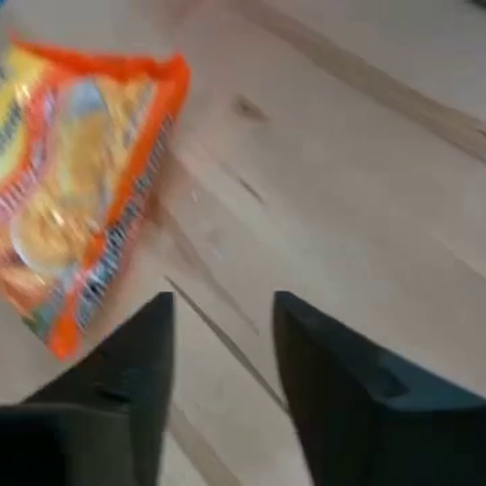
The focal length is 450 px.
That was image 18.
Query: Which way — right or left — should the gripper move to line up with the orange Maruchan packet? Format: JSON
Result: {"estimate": "left"}
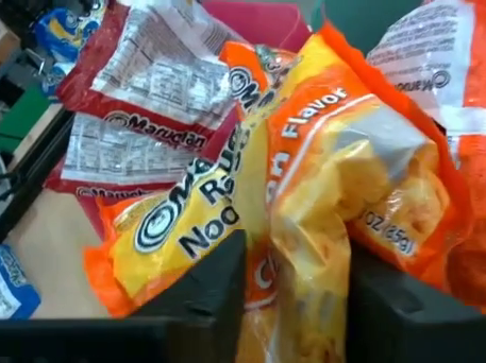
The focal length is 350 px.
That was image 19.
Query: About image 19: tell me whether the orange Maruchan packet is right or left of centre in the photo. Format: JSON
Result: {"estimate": "right"}
